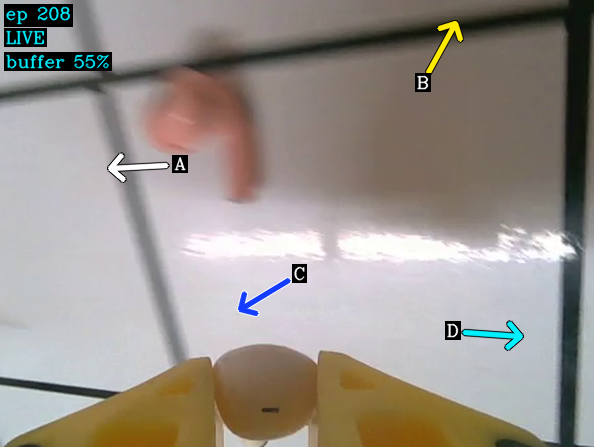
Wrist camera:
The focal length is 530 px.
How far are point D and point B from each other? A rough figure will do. Around 0.07 m
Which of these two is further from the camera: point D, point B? Point D
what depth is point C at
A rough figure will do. Around 0.14 m
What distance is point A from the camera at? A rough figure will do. Around 0.13 m
